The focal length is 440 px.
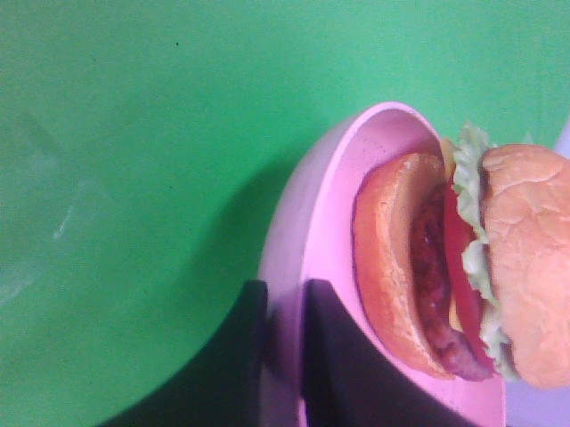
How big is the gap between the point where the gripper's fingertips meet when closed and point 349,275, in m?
0.06

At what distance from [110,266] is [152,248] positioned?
21mm

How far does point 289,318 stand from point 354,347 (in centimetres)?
2.4

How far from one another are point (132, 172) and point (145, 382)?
103 millimetres

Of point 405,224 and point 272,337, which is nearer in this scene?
point 272,337

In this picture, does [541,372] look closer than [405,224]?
Yes

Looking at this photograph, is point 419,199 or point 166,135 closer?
point 419,199

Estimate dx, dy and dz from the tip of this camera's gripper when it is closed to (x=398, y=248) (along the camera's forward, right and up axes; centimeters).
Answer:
(5.3, 4.4, 1.1)

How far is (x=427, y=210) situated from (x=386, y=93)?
18.9 centimetres

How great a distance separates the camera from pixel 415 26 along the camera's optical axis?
37.6cm

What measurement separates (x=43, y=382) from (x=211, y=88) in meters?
0.16

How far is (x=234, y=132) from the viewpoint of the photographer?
0.26m

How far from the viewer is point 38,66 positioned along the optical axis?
19.1 cm

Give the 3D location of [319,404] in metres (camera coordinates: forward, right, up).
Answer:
(0.092, 0.007, -0.042)

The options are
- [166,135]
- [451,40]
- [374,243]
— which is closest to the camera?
[374,243]

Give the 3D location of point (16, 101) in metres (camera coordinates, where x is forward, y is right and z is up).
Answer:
(0.186, -0.111, 0.039)

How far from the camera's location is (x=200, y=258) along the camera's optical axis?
0.788 feet

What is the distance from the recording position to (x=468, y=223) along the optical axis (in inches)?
6.33

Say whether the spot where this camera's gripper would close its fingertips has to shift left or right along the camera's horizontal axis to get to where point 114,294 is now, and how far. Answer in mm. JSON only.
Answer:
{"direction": "left", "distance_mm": 80}

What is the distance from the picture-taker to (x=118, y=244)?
0.694ft

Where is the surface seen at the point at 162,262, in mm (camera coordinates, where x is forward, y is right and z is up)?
(226, -62, -33)

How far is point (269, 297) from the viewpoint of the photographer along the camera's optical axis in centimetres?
11.3

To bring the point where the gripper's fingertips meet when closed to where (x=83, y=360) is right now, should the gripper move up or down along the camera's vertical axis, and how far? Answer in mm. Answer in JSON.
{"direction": "down", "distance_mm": 42}

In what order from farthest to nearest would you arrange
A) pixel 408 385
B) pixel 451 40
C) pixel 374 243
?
pixel 451 40 > pixel 374 243 > pixel 408 385

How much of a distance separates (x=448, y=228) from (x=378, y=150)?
0.04 m

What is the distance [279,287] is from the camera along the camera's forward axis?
4.42 inches

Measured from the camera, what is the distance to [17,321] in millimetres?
185
